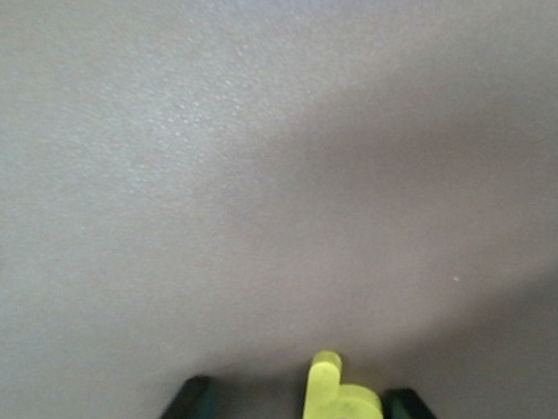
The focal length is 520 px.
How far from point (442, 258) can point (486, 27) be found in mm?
61

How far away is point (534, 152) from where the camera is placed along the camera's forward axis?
127 millimetres

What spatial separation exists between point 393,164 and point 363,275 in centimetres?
3.2

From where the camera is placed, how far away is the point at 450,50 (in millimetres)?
128

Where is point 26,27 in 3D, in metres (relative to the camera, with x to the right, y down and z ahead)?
(-0.068, -0.050, 0.150)

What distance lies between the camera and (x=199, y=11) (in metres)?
0.14

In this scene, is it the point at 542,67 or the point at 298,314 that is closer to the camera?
the point at 542,67

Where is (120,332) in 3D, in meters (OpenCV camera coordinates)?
(-0.046, 0.037, 0.159)

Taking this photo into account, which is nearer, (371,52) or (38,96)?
(371,52)

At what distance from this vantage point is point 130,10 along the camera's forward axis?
14.3 cm

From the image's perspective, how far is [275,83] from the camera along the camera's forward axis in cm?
13.8

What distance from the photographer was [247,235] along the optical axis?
146mm

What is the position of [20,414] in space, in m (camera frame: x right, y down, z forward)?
(-0.080, 0.064, 0.170)

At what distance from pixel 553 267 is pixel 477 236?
0.02 m

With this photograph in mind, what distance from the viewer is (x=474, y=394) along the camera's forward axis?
0.459ft

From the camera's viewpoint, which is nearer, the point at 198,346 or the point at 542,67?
the point at 542,67

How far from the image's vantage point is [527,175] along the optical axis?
128 millimetres

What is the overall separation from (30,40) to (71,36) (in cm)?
1.2

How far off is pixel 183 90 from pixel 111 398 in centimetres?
9.5

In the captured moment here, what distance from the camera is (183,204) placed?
149 mm
